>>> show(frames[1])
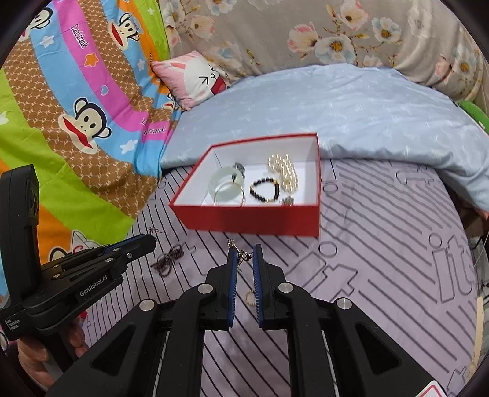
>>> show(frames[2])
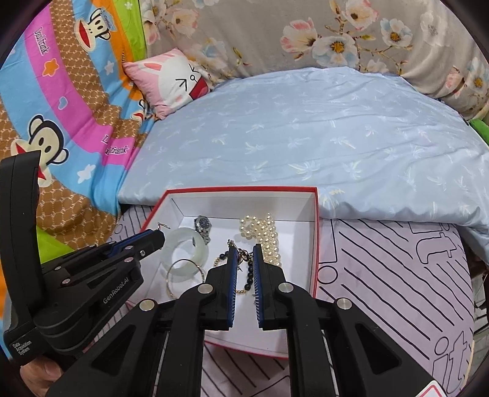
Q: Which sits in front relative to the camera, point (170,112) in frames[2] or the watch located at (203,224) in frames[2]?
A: Going with the watch located at (203,224) in frames[2].
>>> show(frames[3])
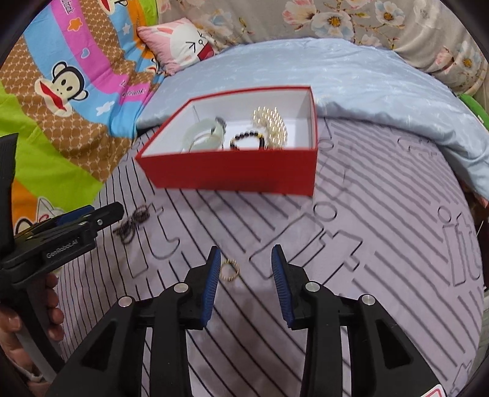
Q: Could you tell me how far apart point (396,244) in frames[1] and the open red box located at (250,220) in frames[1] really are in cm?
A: Roughly 21.0 cm in a straight line.
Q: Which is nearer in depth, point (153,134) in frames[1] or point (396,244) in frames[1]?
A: That would be point (396,244) in frames[1].
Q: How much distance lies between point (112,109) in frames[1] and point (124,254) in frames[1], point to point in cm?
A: Around 64.7 cm, point to point.
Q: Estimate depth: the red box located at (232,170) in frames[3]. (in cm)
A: Approximately 20.0 cm.
